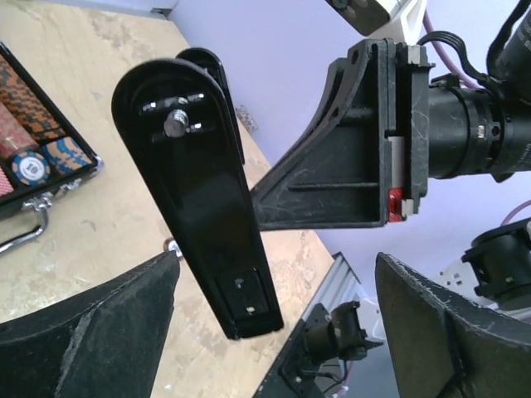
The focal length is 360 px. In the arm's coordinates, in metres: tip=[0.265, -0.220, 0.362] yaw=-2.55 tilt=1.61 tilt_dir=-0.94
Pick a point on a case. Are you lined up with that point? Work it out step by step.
Case: pixel (20, 201)
Spot straight below the gripper: (221, 292)
Offset right in the image ≈ -0.093 m
Offset up in the image ≈ 0.179 m
Image right, in the arm's axes = (cos(yaw), sin(yaw)) = (cos(-2.55), sin(-2.55)) = (-0.830, -0.558)
Image up, in the arm's axes = (-sin(yaw), cos(yaw)) = (0.558, -0.830)
Move = offset right * image right + offset up * image up = -0.093 * (-0.830, -0.558) + 0.179 * (0.558, -0.830) = (0.177, -0.097) m
Goal = tip + move = (0.265, -0.220) + (0.177, -0.097) = (0.442, -0.317) m
Distance to move = sqrt(0.177^2 + (-0.097)^2) = 0.202 m
Lined up (within 0.02 m)? 0.202 >= 0.02, so no
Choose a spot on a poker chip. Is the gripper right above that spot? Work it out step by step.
Poker chip: pixel (30, 167)
Spot straight below the gripper: (221, 292)
Offset right in the image ≈ -0.106 m
Offset up in the image ≈ 0.231 m
Image right, in the arm's axes = (cos(yaw), sin(yaw)) = (cos(-2.55), sin(-2.55)) = (-0.830, -0.558)
Image up, in the arm's axes = (-sin(yaw), cos(yaw)) = (0.558, -0.830)
Move = offset right * image right + offset up * image up = -0.106 * (-0.830, -0.558) + 0.231 * (0.558, -0.830) = (0.217, -0.133) m
Goal = tip + move = (0.265, -0.220) + (0.217, -0.133) = (0.482, -0.353) m
Distance to move = sqrt(0.217^2 + (-0.133)^2) = 0.255 m
Lined up (within 0.02 m)? 0.255 >= 0.02, so no
